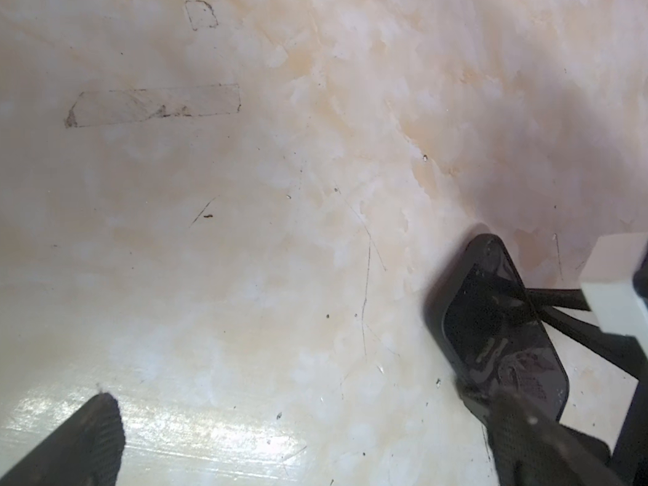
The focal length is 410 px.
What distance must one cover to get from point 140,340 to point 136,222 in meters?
0.044

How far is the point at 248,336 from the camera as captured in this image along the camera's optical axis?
19.1cm

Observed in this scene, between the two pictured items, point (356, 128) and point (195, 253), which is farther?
point (356, 128)

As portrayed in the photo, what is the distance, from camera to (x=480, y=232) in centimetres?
27.4

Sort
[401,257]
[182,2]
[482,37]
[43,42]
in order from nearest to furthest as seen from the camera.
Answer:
[43,42]
[182,2]
[401,257]
[482,37]

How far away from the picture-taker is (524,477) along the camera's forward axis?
3.60 inches

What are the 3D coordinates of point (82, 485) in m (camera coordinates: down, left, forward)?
(0.044, 0.048, 0.085)

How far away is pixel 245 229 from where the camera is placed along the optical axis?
185 millimetres

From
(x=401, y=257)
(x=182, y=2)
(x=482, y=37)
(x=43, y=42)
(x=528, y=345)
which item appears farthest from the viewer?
(x=528, y=345)

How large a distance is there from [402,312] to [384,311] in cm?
1.4

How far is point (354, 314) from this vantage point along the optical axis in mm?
223

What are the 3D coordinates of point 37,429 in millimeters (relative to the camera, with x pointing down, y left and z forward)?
(61, 101, 150)

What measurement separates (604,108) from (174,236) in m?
0.365

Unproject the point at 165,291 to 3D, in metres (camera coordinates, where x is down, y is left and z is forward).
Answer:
(0.018, 0.065, 0.168)

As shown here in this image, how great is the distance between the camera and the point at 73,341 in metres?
0.152

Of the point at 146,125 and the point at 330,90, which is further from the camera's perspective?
the point at 330,90

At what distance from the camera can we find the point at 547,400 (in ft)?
0.993

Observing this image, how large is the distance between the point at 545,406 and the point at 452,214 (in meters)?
0.144

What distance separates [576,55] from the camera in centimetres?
32.4

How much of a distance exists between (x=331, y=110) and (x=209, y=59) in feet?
0.213

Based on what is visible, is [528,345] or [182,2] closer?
[182,2]

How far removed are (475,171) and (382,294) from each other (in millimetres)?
101

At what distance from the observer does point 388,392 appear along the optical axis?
241mm
